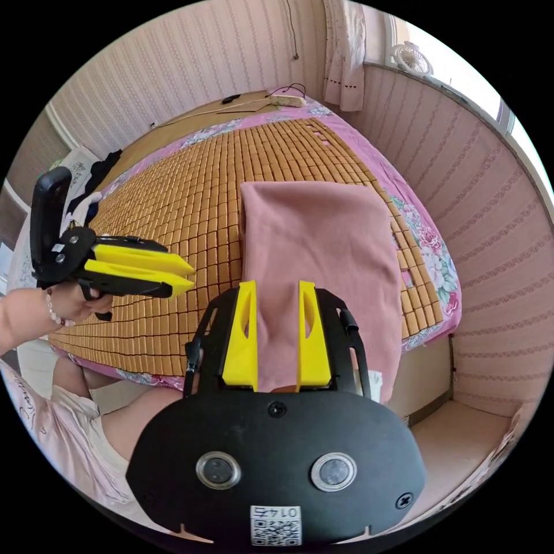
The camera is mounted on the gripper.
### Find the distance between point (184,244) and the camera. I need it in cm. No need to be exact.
35 centimeters

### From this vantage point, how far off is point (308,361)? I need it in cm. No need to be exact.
7 centimeters

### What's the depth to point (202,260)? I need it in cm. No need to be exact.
33 centimeters

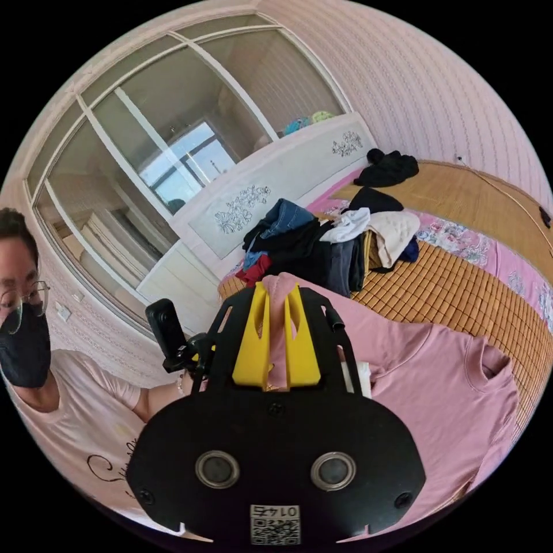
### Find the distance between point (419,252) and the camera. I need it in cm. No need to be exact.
48 centimeters

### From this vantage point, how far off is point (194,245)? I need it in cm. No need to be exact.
105 centimeters

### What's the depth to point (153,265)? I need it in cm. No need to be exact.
119 centimeters

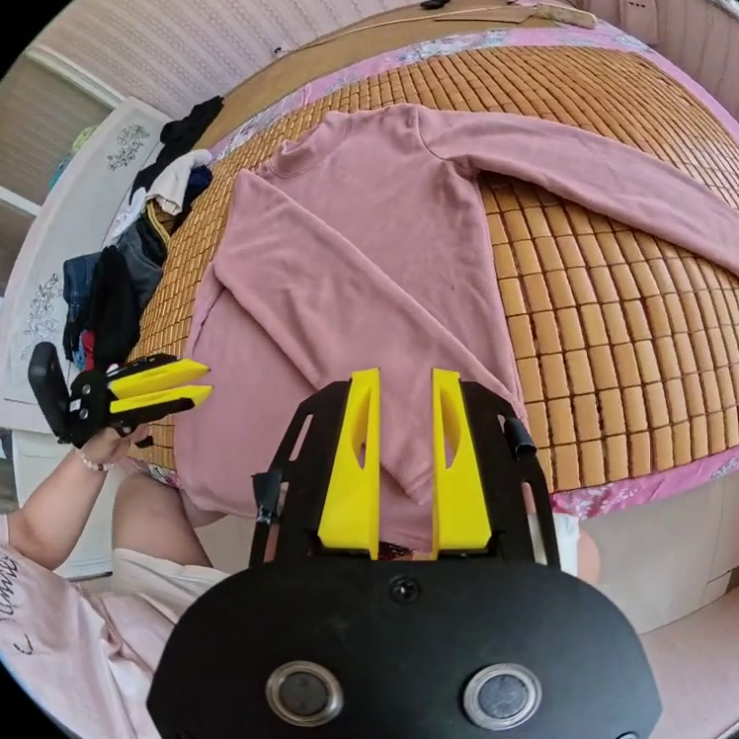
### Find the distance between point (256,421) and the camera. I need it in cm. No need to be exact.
31 centimeters

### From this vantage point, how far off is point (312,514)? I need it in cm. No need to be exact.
6 centimeters

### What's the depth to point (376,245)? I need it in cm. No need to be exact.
28 centimeters

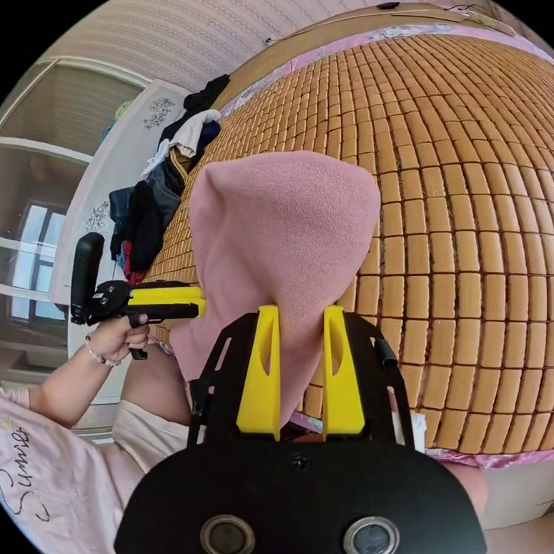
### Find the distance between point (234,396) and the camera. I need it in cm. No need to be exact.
6 centimeters

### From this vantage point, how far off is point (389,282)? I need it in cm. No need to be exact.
16 centimeters

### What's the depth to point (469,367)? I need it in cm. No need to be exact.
10 centimeters

